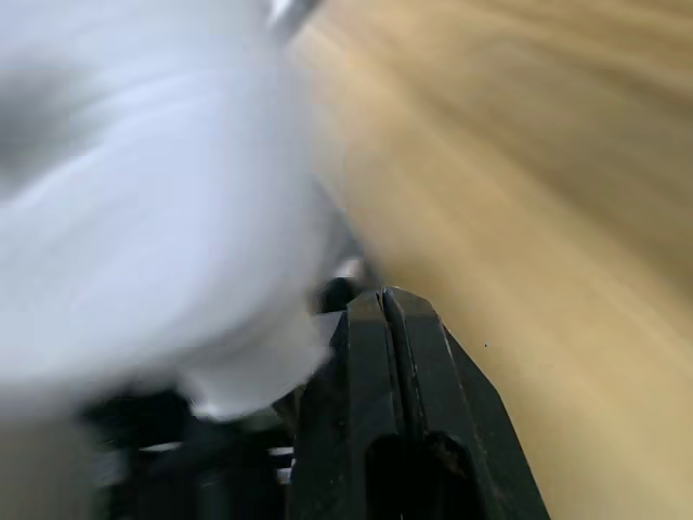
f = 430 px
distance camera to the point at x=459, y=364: 6.8 cm.
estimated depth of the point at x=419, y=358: 6.7 cm.
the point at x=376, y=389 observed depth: 6.4 cm.
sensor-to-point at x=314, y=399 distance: 6.4 cm.
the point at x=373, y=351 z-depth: 7.0 cm.
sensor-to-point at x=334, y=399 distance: 6.3 cm.
